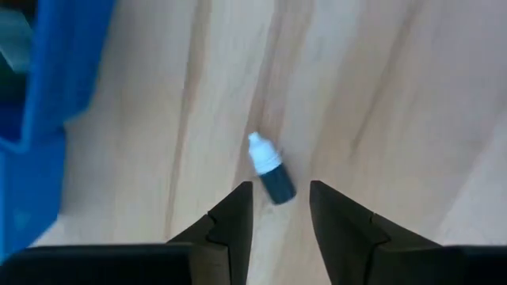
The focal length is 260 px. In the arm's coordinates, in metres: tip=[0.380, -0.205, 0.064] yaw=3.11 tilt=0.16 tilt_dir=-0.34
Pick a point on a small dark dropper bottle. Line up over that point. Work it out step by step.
Small dark dropper bottle: pixel (266, 161)
Where the gripper would land: (286, 143)
Offset right in the image: about -0.012 m
Offset up in the image: about -0.007 m
Image right, in the arm's axes = (cos(yaw), sin(yaw)) = (cos(3.11), sin(3.11)) = (-1.000, 0.032)
Image up, in the arm's axes = (-sin(yaw), cos(yaw)) = (-0.032, -1.000)
Move = offset right * image right + offset up * image up = -0.012 * (-1.000, 0.032) + (-0.007) * (-0.032, -1.000) = (0.012, 0.007) m
Goal = tip + move = (0.380, -0.205) + (0.012, 0.007) = (0.392, -0.198) m
Distance to move = sqrt(0.012^2 + 0.007^2) = 0.014 m
Lined up to begin with (within 0.02 m)? 0.014 < 0.02, so yes
